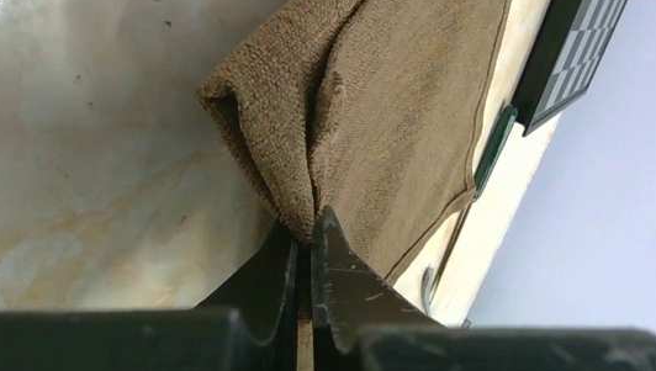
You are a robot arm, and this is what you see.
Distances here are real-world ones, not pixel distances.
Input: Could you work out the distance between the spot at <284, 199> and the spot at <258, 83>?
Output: 29 mm
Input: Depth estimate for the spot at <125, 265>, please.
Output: 137 mm
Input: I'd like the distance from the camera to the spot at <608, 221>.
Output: 781 mm
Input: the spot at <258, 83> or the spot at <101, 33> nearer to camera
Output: the spot at <101, 33>
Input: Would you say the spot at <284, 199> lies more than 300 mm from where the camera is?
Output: no
